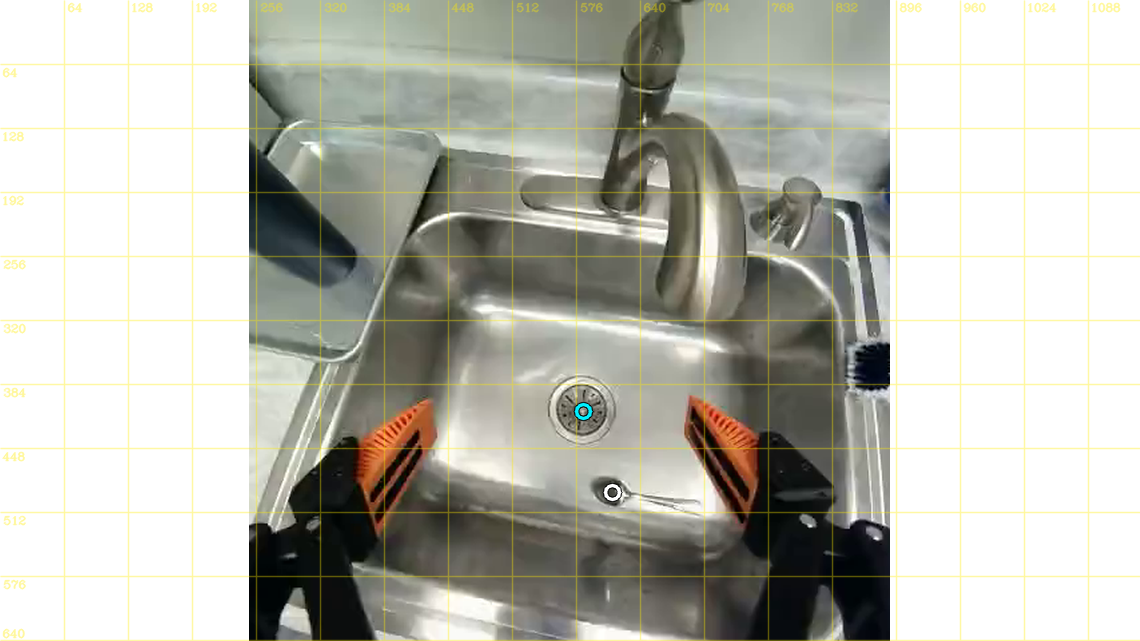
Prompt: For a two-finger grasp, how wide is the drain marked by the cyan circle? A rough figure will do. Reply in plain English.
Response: Around 11cm across.

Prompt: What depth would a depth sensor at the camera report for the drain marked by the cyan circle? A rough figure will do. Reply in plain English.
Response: It's 55cm away.

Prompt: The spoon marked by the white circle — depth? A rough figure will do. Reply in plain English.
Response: It's about 50cm away.

